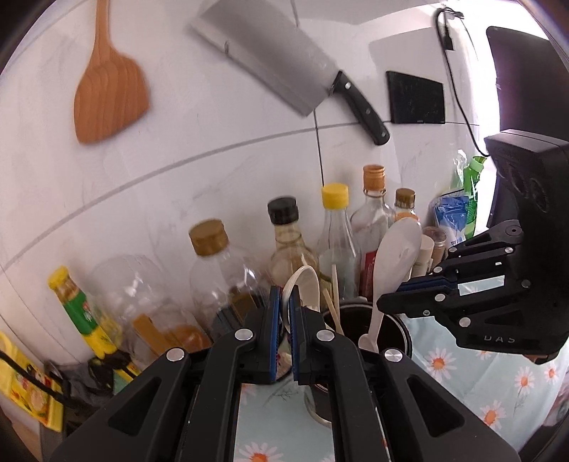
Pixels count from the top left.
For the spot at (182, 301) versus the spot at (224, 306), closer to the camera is the spot at (224, 306).
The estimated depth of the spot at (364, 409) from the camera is 4.3cm.
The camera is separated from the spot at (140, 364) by 19.1cm.
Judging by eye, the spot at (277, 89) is 20.6cm from the camera.
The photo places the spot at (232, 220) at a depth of 26.9cm.
